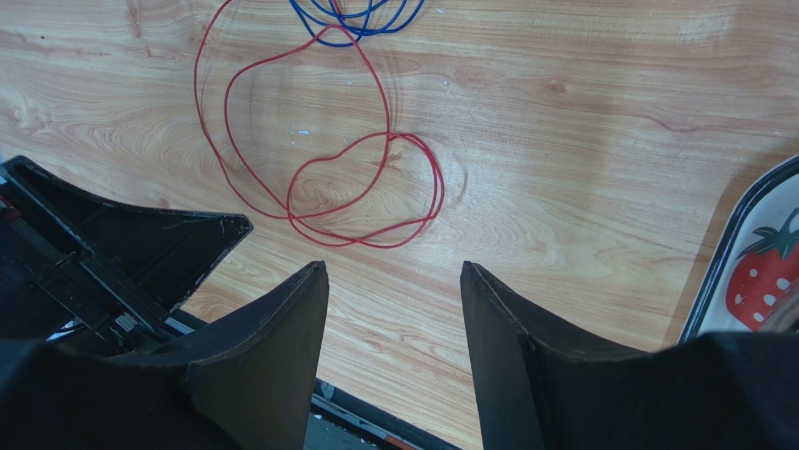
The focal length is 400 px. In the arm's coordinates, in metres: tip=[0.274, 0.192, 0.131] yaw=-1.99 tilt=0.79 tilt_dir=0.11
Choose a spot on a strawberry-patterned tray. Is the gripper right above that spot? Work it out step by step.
Strawberry-patterned tray: at (753, 269)
Where the gripper would land: (481, 212)
Error right in the image ~ 0.134 m
Error up in the image ~ -0.016 m
Image right, in the arm's axes = (cos(yaw), sin(yaw)) = (cos(-1.99), sin(-1.99)) = (-0.407, -0.913)
Image up, in the arm's axes = (-sin(yaw), cos(yaw)) = (0.913, -0.407)
Move = error right * image right + error up * image up = 0.134 * (-0.407, -0.913) + (-0.016) * (0.913, -0.407) = (-0.069, -0.116) m
Goal = tip + move = (0.274, 0.192) + (-0.069, -0.116) = (0.205, 0.076) m
Length of the move = sqrt((-0.069)**2 + (-0.116)**2) = 0.135 m
Lined up (within 0.02 m)? 0.135 >= 0.02, so no
